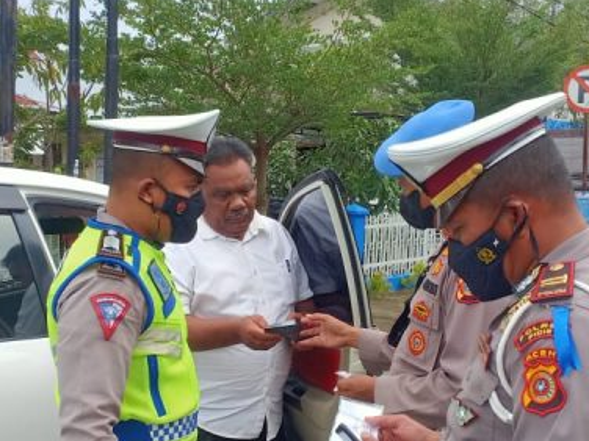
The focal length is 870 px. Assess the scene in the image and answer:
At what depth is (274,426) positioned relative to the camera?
2.96 metres

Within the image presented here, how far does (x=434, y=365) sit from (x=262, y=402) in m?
0.73

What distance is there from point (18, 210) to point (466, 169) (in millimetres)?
1725

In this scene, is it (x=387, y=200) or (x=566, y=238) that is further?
(x=387, y=200)

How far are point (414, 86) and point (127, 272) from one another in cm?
1323

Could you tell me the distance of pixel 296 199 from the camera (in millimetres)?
3039

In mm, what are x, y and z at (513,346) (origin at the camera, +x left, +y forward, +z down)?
(-354, 1401, 205)

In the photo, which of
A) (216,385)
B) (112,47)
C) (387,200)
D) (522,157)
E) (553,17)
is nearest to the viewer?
(522,157)

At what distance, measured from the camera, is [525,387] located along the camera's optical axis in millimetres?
1333

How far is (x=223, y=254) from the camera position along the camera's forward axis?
2813 mm

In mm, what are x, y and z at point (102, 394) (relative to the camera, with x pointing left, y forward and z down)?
(401, 1794, 365)

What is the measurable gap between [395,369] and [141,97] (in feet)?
21.9

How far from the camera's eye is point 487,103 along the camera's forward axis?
15.5m

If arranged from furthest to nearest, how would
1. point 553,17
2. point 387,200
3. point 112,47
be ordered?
point 553,17 → point 387,200 → point 112,47

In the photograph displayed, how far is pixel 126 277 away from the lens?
1.91 metres

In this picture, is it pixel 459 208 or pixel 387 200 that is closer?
pixel 459 208

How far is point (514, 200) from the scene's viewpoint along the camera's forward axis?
1.46 m

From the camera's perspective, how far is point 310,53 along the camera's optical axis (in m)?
8.24

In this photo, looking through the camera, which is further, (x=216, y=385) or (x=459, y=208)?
(x=216, y=385)

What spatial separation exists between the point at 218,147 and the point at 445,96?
13.0m

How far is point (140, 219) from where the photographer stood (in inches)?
81.5

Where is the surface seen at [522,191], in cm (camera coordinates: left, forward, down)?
(-38, 146, -5)

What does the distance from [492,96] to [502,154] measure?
14.6 m
